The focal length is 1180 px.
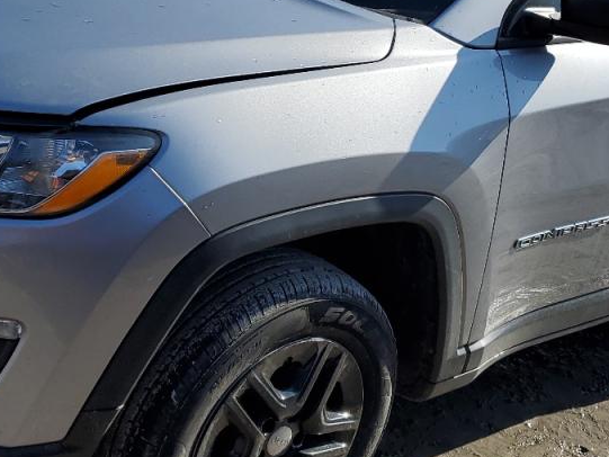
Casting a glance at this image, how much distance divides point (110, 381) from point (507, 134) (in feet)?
3.61

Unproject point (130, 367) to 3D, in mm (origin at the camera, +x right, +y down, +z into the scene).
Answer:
(-335, 265, 2276)

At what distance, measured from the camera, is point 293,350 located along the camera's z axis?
8.40 ft

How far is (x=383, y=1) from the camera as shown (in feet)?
9.24

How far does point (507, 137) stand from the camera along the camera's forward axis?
2.76 m

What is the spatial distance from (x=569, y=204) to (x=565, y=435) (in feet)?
3.54

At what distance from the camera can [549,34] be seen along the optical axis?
2825 millimetres

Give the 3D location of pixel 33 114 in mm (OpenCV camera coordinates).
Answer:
(-496, -209, 2134)

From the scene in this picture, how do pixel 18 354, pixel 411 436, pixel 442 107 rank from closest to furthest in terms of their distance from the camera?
pixel 18 354 < pixel 442 107 < pixel 411 436

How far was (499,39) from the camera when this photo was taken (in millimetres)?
2780

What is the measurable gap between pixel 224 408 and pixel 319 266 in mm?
359

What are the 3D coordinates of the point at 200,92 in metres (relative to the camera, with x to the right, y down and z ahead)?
(-0.20, -0.26, 2.27)

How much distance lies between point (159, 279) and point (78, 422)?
326mm

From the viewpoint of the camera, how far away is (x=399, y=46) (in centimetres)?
260

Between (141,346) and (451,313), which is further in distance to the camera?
(451,313)

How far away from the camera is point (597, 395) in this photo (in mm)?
4099

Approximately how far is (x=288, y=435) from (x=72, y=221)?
82 centimetres

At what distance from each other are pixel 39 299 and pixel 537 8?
1.44m

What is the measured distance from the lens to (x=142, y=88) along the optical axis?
222 cm

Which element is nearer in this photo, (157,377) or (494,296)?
(157,377)

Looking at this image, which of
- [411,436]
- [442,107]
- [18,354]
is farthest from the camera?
[411,436]

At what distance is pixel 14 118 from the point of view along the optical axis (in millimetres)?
2138

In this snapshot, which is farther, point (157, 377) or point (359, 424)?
point (359, 424)
